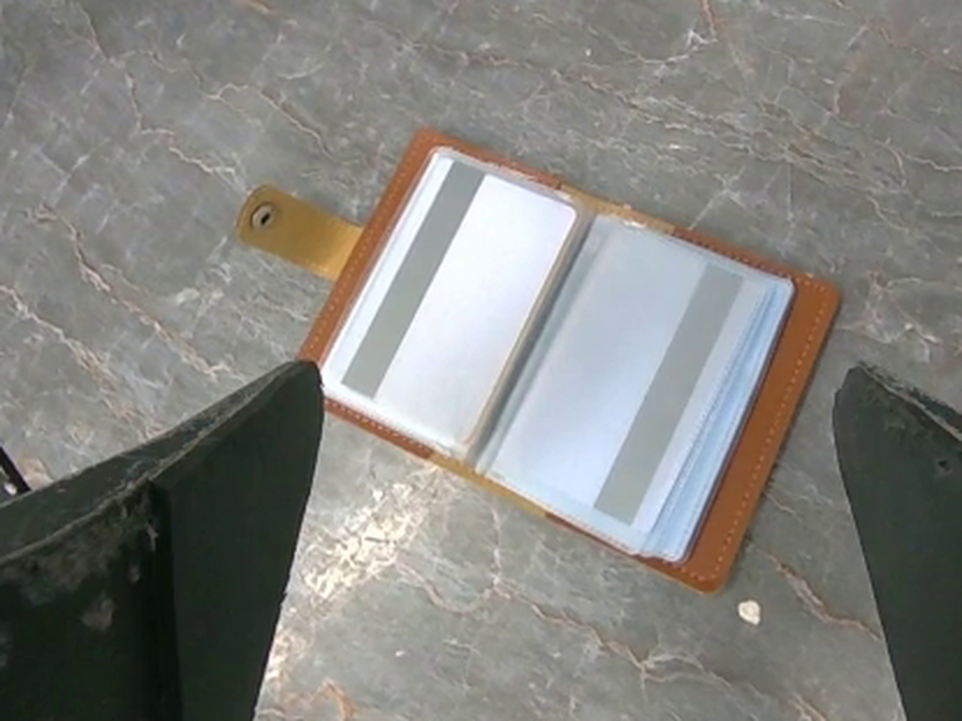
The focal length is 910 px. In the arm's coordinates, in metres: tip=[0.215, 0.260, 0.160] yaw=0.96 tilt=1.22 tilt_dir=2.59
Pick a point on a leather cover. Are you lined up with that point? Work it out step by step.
Leather cover: at (814, 302)
Going straight down, the gripper lands at: (647, 477)
Offset right in the image: about 0.055 m
Offset up in the image: about 0.053 m
Image right, in the arm's axes = (cos(yaw), sin(yaw)) = (cos(0.96), sin(0.96)) = (0.574, 0.819)
Image up, in the arm's axes = (-sin(yaw), cos(yaw)) = (-0.819, 0.574)
Move = offset right * image right + offset up * image up = 0.055 * (0.574, 0.819) + 0.053 * (-0.819, 0.574) = (-0.012, 0.075) m
Target = tip + move = (0.215, 0.260) + (-0.012, 0.075) = (0.203, 0.335) m
Distance to move = sqrt((-0.012)^2 + 0.075^2) = 0.076 m
Lined up (within 0.02 m)? 0.076 >= 0.02, so no
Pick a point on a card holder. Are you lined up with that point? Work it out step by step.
Card holder: at (362, 260)
Going straight down, the gripper lands at: (647, 477)
Offset right in the image: about -0.096 m
Offset up in the image: about 0.076 m
Image right, in the arm's axes = (cos(yaw), sin(yaw)) = (cos(0.96), sin(0.96)) = (0.574, 0.819)
Image up, in the arm's axes = (-sin(yaw), cos(yaw)) = (-0.819, 0.574)
Move = offset right * image right + offset up * image up = -0.096 * (0.574, 0.819) + 0.076 * (-0.819, 0.574) = (-0.117, -0.035) m
Target = tip + move = (0.215, 0.260) + (-0.117, -0.035) = (0.098, 0.225) m
Distance to move = sqrt((-0.117)^2 + (-0.035)^2) = 0.122 m
Lined up (within 0.02 m)? 0.122 >= 0.02, so no
